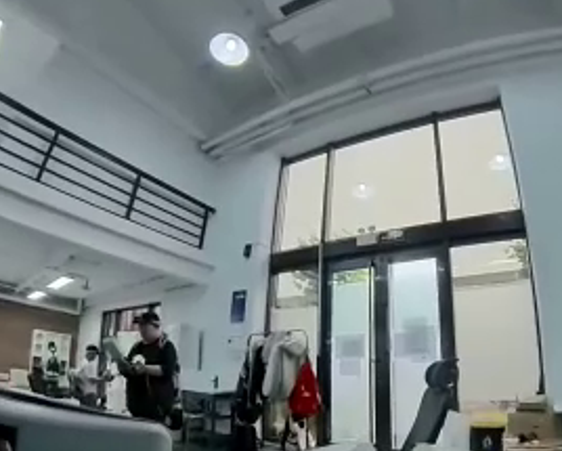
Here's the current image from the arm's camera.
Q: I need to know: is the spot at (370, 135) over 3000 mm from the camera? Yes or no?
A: Yes.
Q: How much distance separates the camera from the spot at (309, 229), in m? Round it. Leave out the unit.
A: 4.63
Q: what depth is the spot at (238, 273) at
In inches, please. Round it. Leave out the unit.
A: 187
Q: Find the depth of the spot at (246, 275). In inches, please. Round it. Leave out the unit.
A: 182
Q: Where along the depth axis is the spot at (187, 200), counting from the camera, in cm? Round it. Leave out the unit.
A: 536
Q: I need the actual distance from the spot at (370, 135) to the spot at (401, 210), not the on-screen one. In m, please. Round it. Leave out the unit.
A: 1.44
